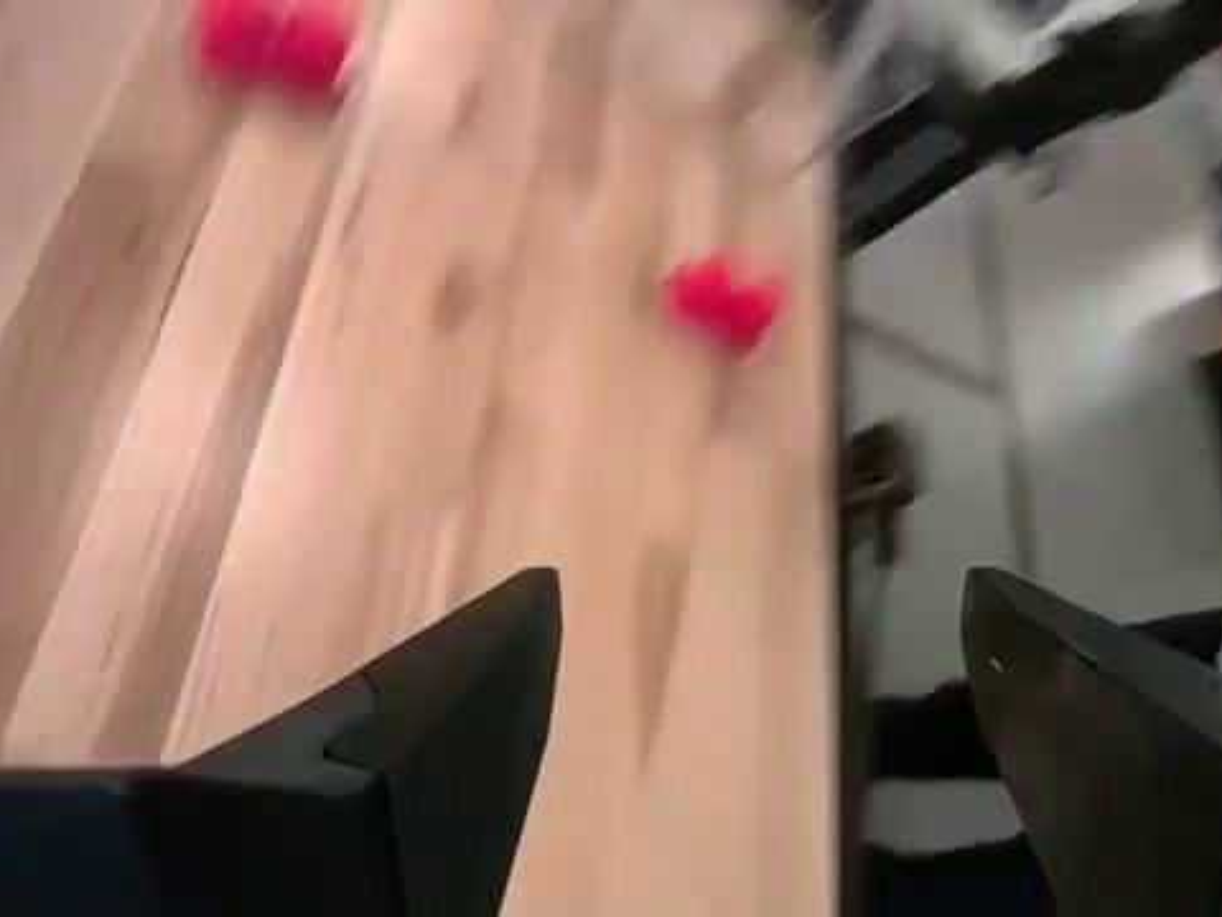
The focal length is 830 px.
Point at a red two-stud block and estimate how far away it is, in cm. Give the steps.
Position in the image: (731, 306)
Edges: (674, 275), (769, 323)
Apparent span = sqrt((769 - 674)^2 + (323 - 275)^2) = 106 px
Real span: about 6.3 cm
Distance from the camera = focal length * real span / apparent span = 830 * 6.3 / 106 = 49.3 cm
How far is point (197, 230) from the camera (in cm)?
34.3
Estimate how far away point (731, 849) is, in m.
0.405
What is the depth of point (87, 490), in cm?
29.2
